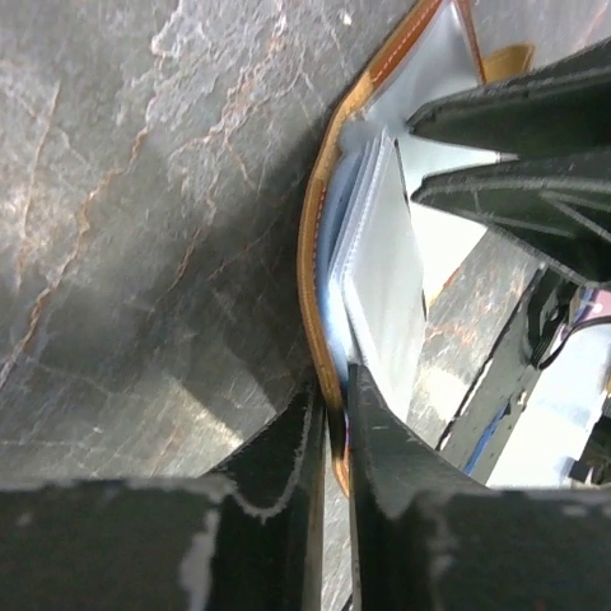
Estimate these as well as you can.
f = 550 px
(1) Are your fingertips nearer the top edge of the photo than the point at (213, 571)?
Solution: yes
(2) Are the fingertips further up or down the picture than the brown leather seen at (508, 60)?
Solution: down
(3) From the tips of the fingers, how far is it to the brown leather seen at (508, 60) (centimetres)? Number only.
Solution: 16.1
